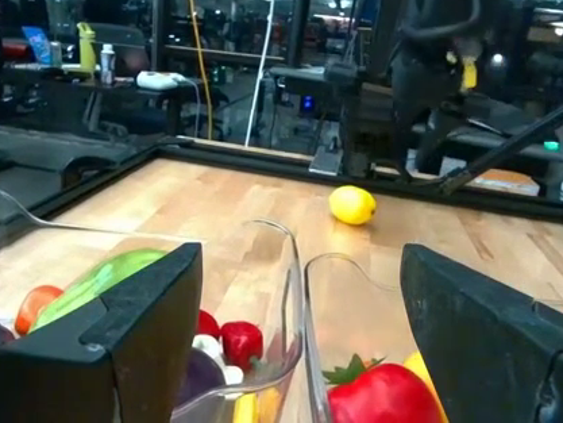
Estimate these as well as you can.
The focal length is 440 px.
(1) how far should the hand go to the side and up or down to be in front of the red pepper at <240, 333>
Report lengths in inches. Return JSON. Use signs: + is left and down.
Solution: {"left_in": 1, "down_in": 6}
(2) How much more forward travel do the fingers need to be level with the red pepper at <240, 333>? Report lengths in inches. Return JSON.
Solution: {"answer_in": 7}
